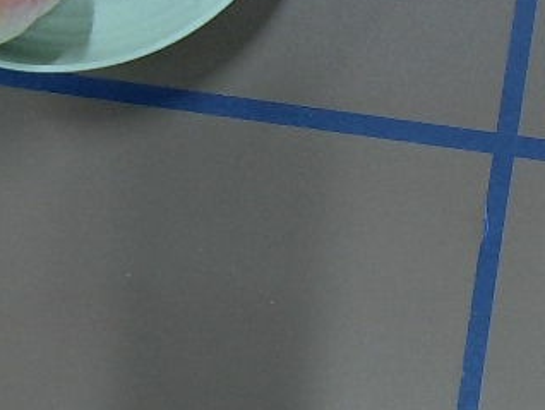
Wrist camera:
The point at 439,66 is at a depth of 0.38 metres.
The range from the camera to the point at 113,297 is 0.39 metres.
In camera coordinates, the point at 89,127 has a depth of 0.40 metres.
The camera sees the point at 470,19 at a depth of 0.37 metres.
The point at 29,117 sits 0.40 metres from the camera.
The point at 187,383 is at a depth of 0.39 metres.
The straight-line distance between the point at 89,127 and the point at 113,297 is 0.08 metres.
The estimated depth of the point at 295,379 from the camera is 0.38 metres.
